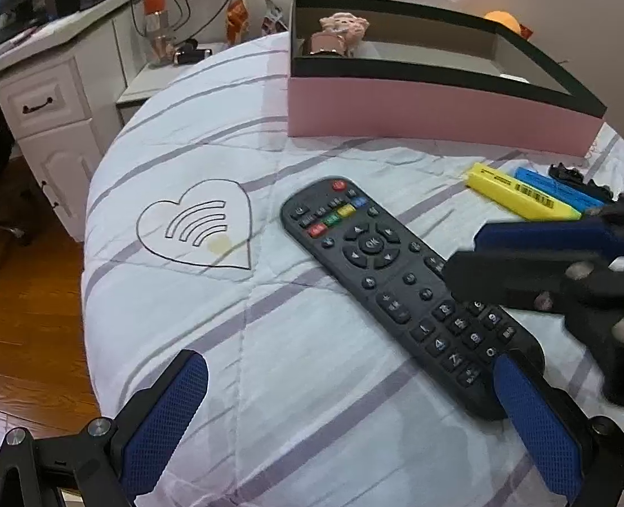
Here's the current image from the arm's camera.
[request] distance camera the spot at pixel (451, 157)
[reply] That's 22.6 cm.
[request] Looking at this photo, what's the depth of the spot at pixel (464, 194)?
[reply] Close to 20.2 cm.
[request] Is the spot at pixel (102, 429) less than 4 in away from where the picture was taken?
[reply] Yes
